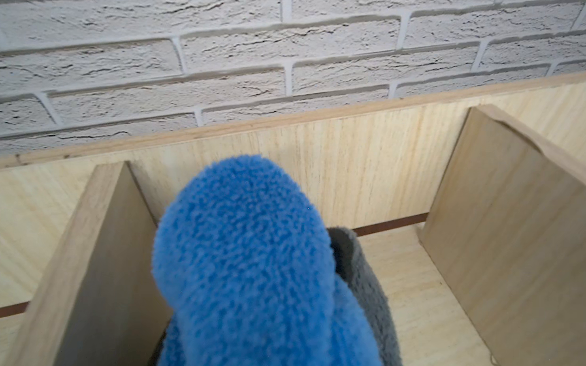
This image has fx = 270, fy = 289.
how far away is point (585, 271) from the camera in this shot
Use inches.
4.0 inches
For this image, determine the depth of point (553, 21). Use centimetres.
36.7 centimetres
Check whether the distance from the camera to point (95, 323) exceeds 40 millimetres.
Yes
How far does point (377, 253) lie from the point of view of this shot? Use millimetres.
200 millimetres
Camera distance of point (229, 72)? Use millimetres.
354 millimetres
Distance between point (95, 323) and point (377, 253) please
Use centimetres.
17.0 centimetres
